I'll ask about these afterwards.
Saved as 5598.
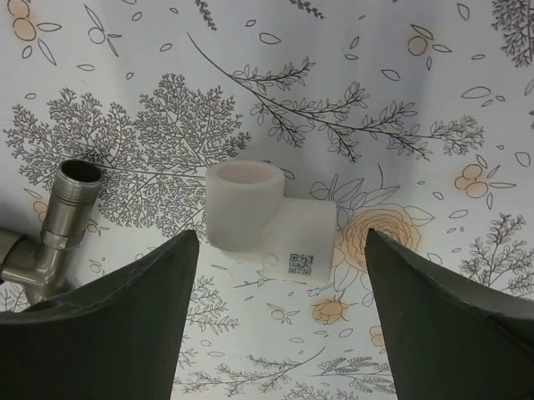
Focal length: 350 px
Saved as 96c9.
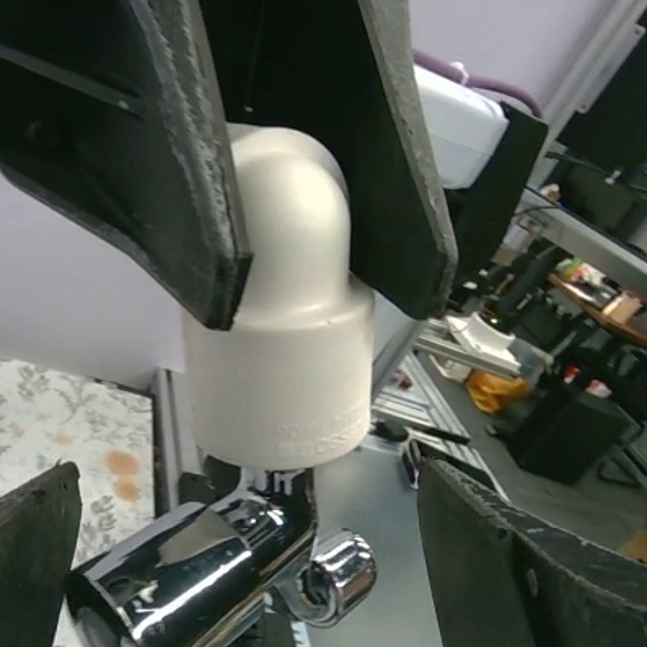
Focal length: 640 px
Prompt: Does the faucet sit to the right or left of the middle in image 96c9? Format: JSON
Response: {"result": "left"}

